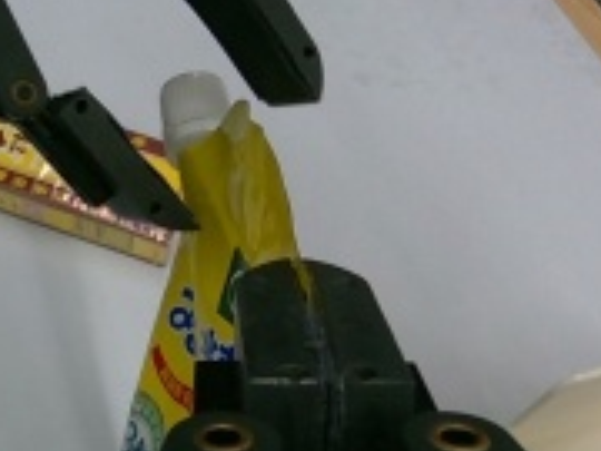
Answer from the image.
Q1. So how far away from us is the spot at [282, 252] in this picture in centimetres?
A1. 13.0 centimetres

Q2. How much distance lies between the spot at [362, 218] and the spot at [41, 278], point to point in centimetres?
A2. 17.3 centimetres

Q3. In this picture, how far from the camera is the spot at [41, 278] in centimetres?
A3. 34.0 centimetres

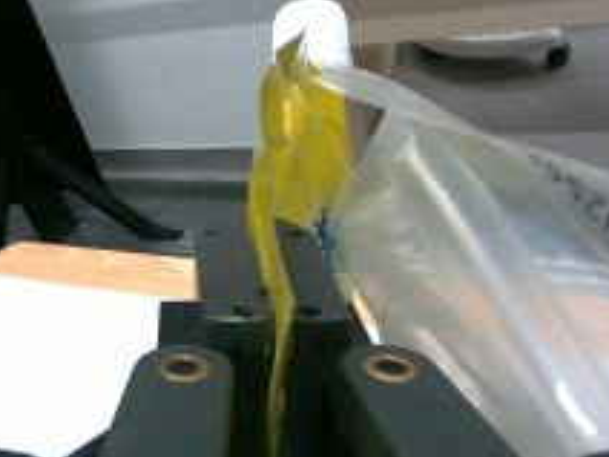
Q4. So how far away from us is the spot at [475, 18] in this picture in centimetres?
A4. 129.3 centimetres

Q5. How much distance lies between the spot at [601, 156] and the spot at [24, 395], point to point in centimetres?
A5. 134.3 centimetres

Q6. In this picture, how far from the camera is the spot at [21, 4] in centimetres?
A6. 122.5 centimetres

